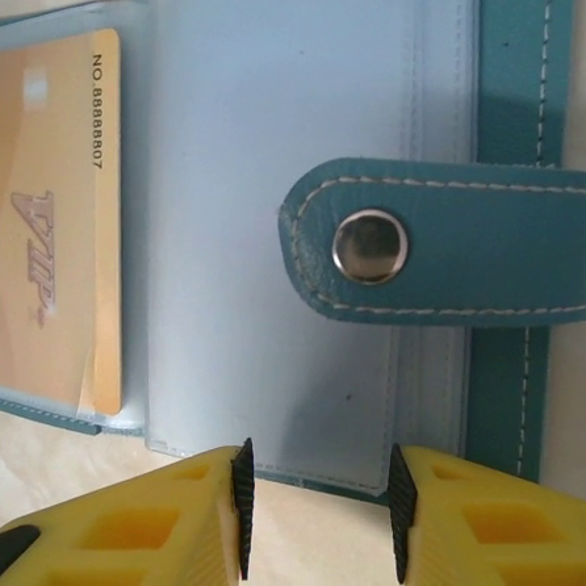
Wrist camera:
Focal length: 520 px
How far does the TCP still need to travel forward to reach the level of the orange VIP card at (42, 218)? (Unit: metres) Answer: 0.048 metres ahead.
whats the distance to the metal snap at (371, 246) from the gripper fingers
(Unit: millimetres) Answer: 46 millimetres.
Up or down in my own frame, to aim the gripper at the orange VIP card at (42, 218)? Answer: Go up.
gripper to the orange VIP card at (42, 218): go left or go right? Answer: Left!
